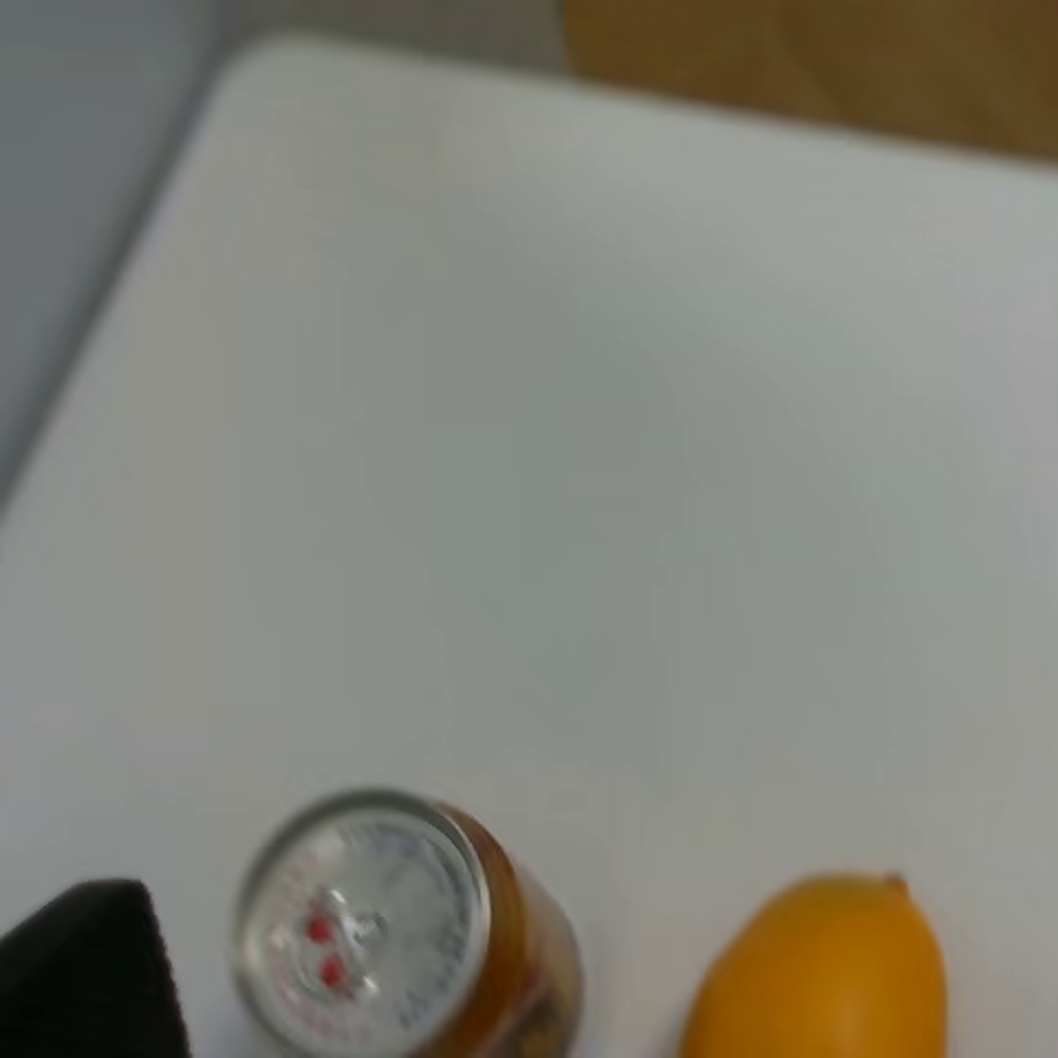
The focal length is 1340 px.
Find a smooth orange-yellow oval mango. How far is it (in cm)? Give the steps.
Location: (834, 975)
Edges: (713, 966), (942, 966)
Apparent span = 942 - 713 = 229 px
Real span ~ 5.3 cm
Distance from the camera = focal length * real span / apparent span = 1340 * 5.3 / 229 = 31.0 cm
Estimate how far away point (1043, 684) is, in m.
0.369
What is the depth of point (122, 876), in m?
0.367
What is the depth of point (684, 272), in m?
0.446
